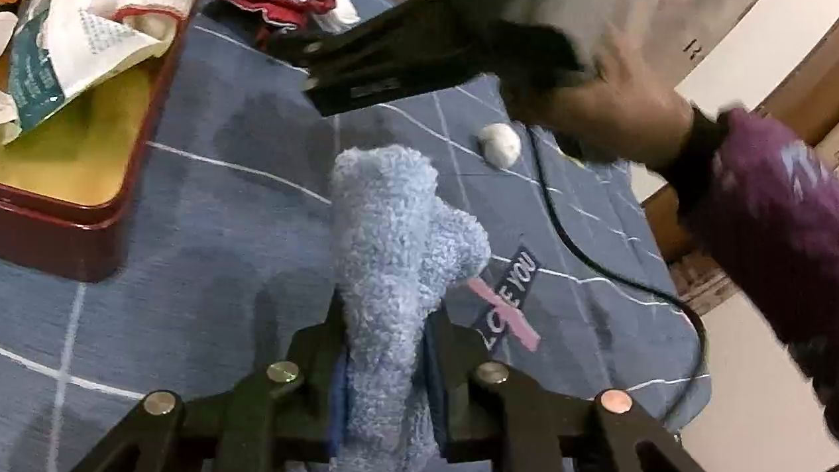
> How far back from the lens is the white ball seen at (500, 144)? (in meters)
0.389 meters
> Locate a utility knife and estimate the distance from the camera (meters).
This image doesn't seem to have a utility knife in it.
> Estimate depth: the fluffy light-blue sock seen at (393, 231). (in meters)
0.097 meters
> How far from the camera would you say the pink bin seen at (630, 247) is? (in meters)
I don't see the pink bin anywhere in the frame.
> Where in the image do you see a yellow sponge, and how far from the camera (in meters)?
I don't see any yellow sponge in this image.
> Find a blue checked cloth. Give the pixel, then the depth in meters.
(234, 138), 0.224 meters
